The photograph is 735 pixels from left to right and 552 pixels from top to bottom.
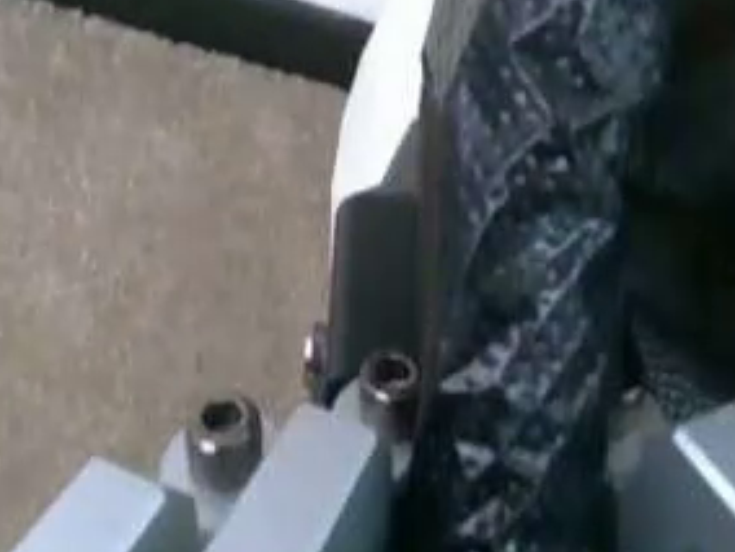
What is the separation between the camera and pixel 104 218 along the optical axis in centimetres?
50.9

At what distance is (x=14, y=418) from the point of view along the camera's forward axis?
1.475 ft

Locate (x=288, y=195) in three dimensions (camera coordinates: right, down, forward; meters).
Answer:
(-0.053, -0.043, 0.575)

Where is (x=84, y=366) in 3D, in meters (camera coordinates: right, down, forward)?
(-0.158, 0.037, 0.475)

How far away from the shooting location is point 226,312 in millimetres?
526

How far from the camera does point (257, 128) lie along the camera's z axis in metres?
0.580

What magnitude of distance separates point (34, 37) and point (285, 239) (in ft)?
0.614

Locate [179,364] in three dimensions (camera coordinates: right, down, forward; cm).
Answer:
(-11.0, 3.8, 50.1)

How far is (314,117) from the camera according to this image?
1.988ft

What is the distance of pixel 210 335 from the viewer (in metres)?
0.516

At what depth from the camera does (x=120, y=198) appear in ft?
1.697

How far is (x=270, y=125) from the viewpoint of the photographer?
0.586 metres

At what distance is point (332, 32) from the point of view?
58.7cm
